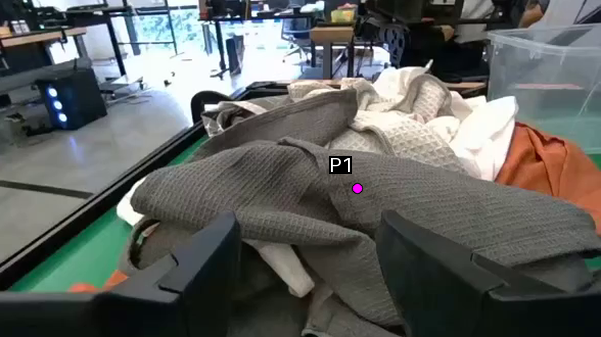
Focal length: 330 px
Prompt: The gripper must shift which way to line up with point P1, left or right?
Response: Right

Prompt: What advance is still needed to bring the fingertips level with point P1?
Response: About 0.109 m

